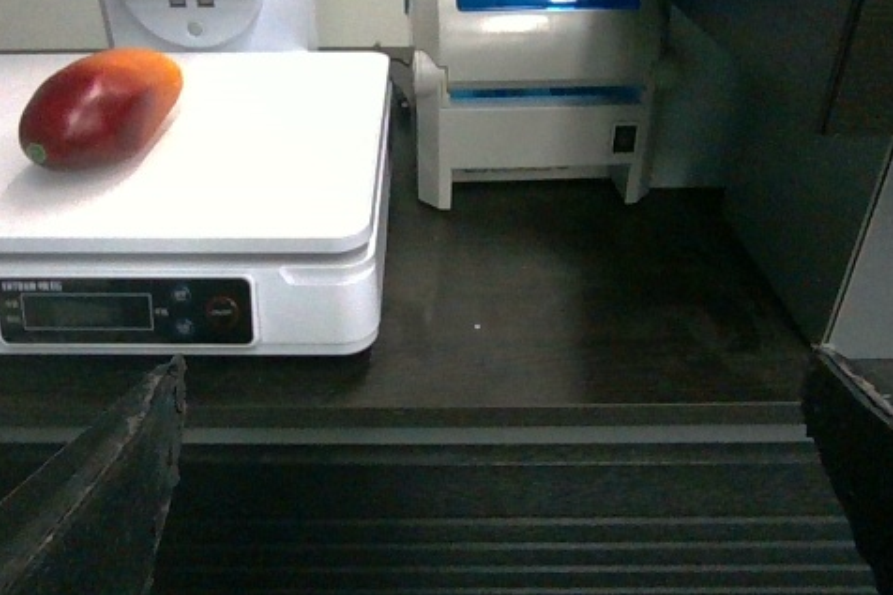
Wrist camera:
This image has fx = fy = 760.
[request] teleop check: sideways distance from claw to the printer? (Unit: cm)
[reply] 6.2 cm right.
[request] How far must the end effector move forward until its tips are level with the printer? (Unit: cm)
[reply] Around 41.0 cm.
